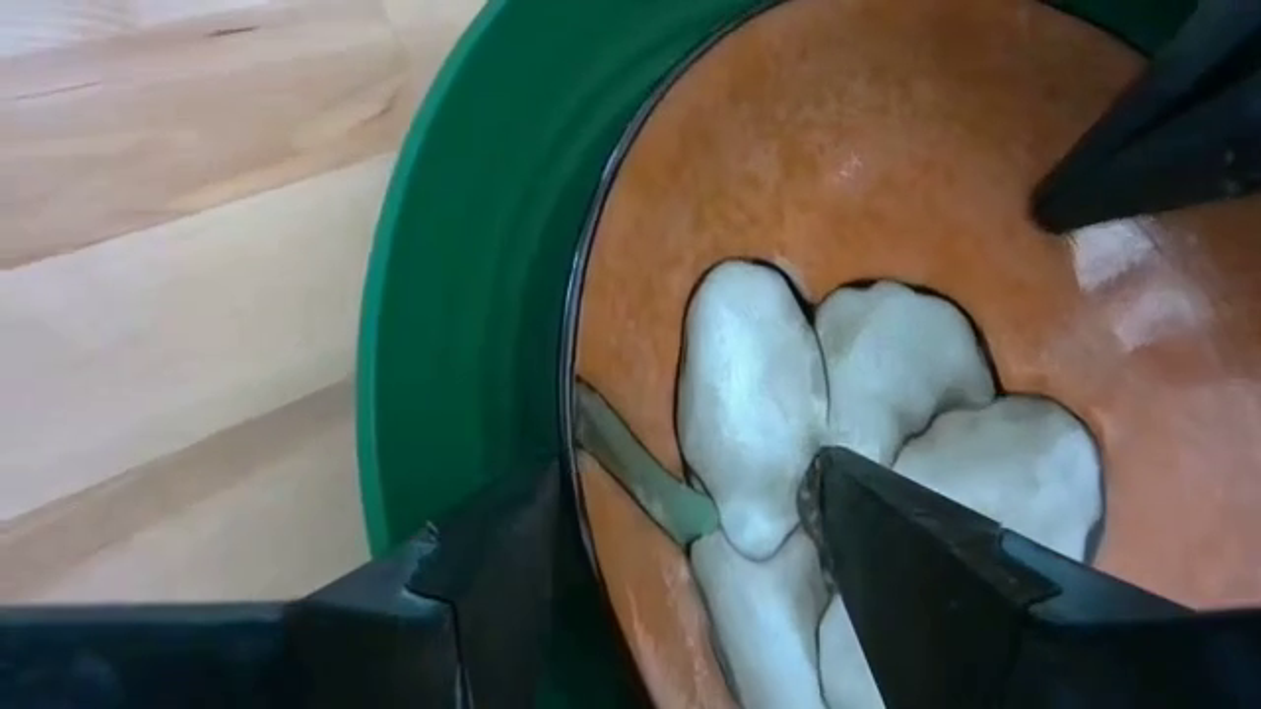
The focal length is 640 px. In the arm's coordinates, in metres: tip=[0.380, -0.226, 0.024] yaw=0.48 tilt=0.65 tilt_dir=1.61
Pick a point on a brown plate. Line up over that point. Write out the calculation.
Brown plate: pixel (842, 150)
Where the gripper would land: (659, 477)
Gap right in the picture ~ 0.050 m
Gap up in the picture ~ 0.080 m
Picture right, in the arm's axes = (cos(yaw), sin(yaw)) = (cos(0.48), sin(0.48)) = (0.887, 0.462)
Picture up, in the arm's axes = (-sin(yaw), cos(yaw)) = (-0.462, 0.887)
Move = gap right * picture right + gap up * picture up = 0.050 * (0.887, 0.462) + 0.080 * (-0.462, 0.887) = (0.007, 0.094) m
Target = tip + move = (0.380, -0.226) + (0.007, 0.094) = (0.387, -0.132) m
Distance to move = sqrt(0.007**2 + 0.094**2) = 0.094 m
Lined up before the move (within 0.02 m)? 0.094 >= 0.02, so no
